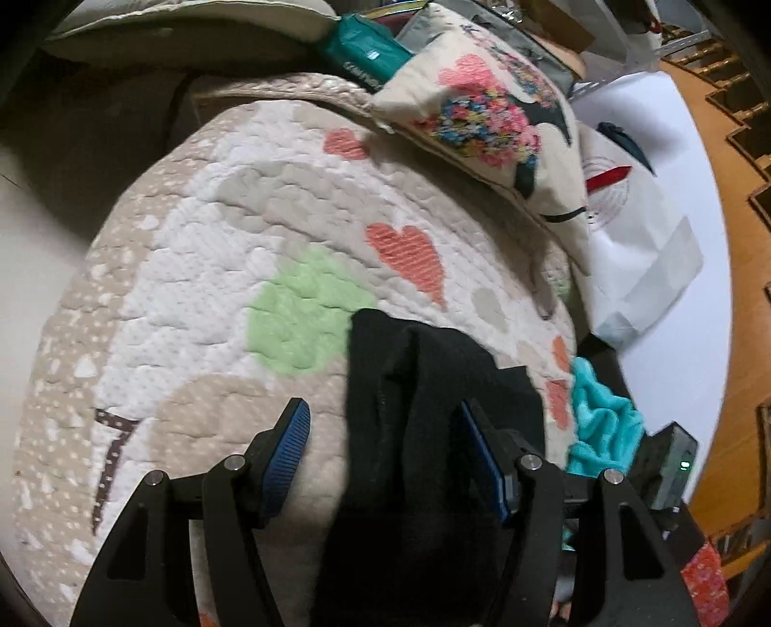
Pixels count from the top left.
Looking at the picture, what's the actual width of the green blob @ (304, 318)?

2.4 in

